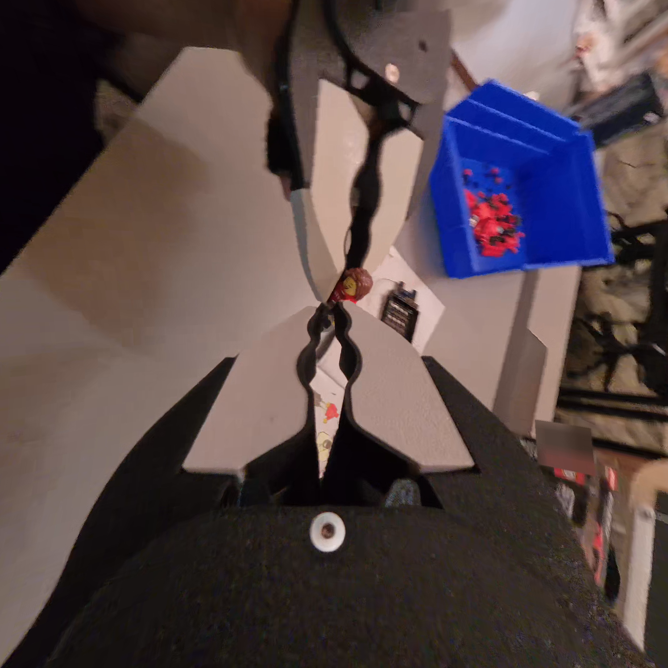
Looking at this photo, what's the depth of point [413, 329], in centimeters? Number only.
38.0

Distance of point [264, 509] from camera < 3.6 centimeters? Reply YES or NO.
NO

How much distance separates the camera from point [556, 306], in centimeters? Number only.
60.1

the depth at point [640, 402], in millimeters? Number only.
1176

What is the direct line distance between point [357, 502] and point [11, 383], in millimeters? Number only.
250

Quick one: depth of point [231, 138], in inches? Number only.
10.7

